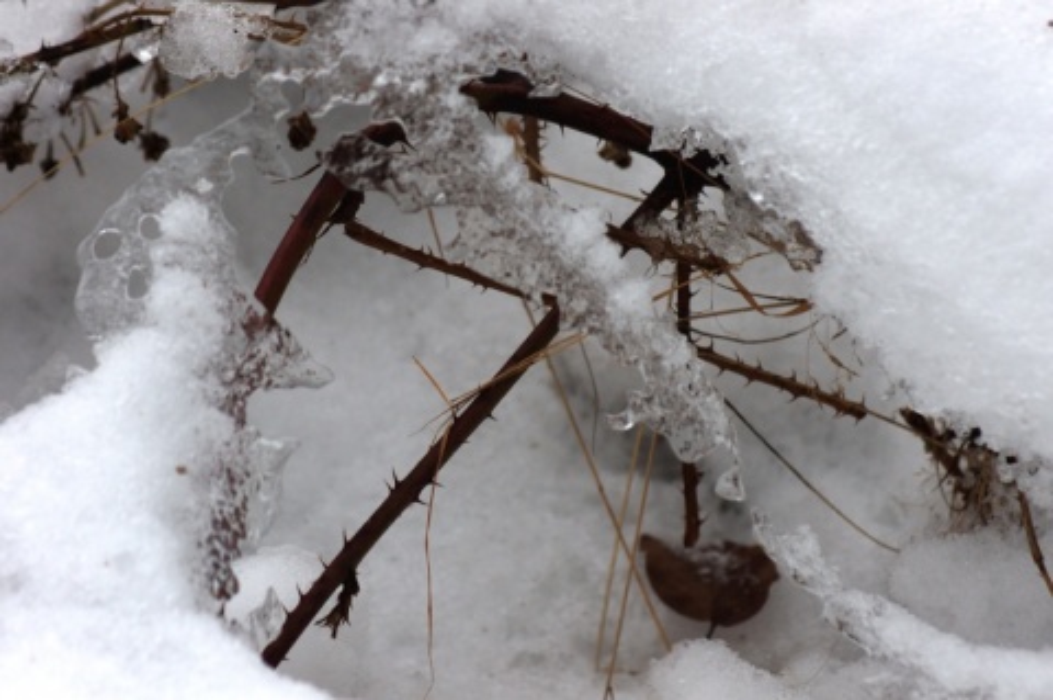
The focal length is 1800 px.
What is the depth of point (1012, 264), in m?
0.412
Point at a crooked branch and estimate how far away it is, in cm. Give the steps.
Pixel: (402, 499)
Endpoints: (266, 661), (556, 310)
Size in pixels = √((556 - 266)² + (661 - 310)²) = 455 px
True size ≈ 11.5 cm
Depth = focal length × true size / size in pixels = 1800 × 11.5 / 455 = 45.5 cm
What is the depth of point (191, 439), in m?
0.423
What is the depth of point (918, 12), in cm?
43.2
